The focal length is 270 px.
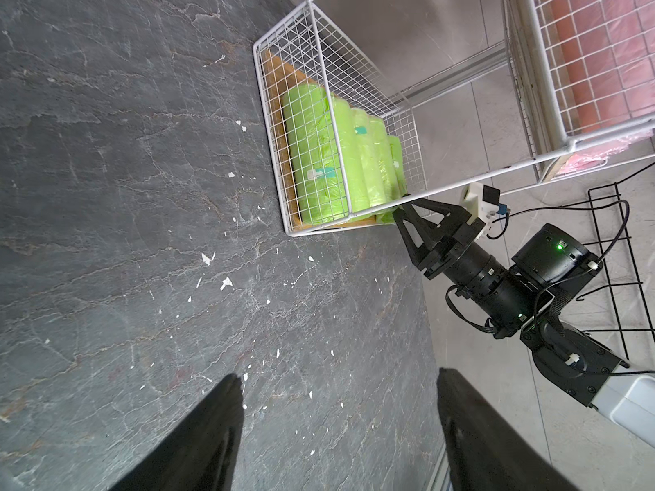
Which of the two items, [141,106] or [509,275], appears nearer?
[141,106]

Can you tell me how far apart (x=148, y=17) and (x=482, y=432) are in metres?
0.308

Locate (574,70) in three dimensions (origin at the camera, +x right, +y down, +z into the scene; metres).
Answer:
(0.151, -0.100, 0.155)

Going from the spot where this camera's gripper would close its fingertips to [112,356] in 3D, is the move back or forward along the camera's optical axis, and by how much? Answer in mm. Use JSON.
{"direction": "forward", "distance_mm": 68}

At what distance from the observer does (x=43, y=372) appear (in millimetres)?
144

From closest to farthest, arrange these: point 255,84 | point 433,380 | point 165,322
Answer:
point 165,322
point 255,84
point 433,380

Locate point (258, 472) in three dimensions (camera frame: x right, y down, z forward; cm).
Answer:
(-5.4, 16.7, 22.6)

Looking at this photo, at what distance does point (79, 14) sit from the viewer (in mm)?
177

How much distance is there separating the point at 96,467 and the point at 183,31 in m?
0.289

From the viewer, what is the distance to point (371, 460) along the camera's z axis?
1.149ft

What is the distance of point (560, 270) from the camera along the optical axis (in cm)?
29.0

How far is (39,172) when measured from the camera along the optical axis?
153 mm

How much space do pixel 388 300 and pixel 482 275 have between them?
0.613 ft

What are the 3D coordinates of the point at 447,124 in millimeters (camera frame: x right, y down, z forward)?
(296, -280, 651)

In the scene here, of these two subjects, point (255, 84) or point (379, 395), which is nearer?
point (255, 84)

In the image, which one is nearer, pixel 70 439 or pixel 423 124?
pixel 70 439

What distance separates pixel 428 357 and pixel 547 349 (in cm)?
31.3

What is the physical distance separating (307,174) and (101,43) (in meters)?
0.169

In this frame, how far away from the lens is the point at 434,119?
66.9cm

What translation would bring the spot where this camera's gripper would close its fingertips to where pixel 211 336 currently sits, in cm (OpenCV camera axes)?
(-9.1, 1.6, 11.6)

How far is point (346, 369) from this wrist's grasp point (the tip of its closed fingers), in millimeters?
260

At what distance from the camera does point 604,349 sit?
26.5 cm

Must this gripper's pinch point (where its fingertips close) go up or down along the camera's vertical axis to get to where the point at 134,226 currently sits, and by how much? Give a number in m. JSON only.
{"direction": "up", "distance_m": 0.059}

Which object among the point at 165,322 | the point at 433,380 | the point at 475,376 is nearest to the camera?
the point at 165,322

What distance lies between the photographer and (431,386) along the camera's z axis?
562 mm

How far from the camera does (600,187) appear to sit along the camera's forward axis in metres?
0.487

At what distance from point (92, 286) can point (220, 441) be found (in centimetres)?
12.8
